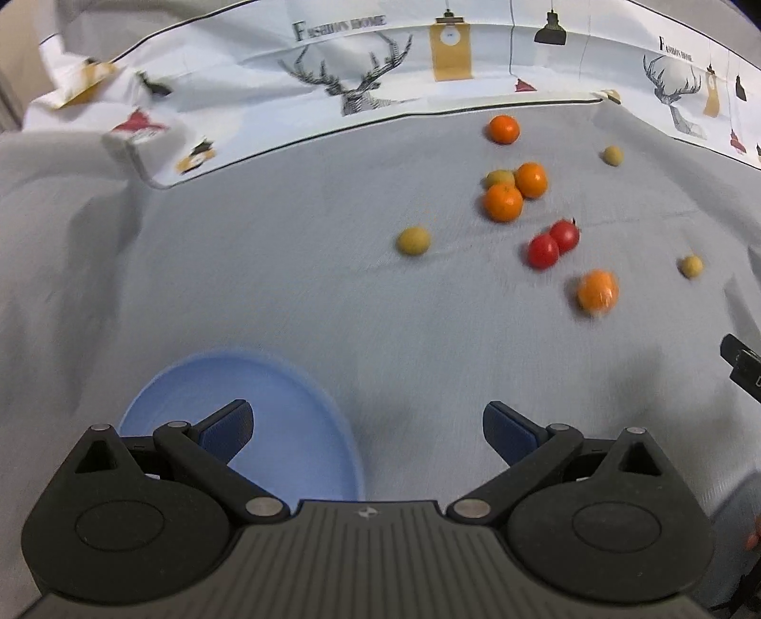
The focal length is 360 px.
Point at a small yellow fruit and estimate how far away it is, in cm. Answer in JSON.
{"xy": [413, 241], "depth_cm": 30.2}
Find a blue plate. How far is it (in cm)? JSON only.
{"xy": [299, 454], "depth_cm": 22.5}
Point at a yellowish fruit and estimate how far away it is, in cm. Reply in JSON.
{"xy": [611, 155], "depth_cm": 34.4}
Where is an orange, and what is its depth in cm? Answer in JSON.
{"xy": [503, 201], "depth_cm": 30.4}
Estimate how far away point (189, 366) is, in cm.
24.4
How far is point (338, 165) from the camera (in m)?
0.370
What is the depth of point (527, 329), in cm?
26.8
